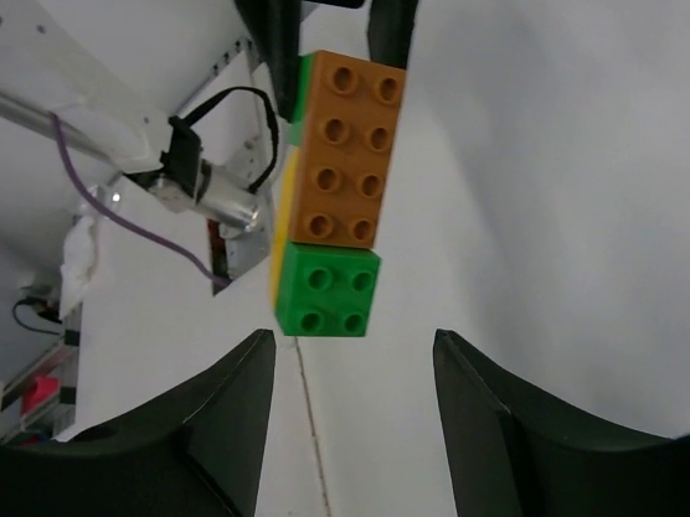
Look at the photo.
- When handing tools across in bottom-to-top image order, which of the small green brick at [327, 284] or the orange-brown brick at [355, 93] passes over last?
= the orange-brown brick
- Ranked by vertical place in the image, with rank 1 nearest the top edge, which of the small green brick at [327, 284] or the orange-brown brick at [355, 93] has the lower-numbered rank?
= the orange-brown brick
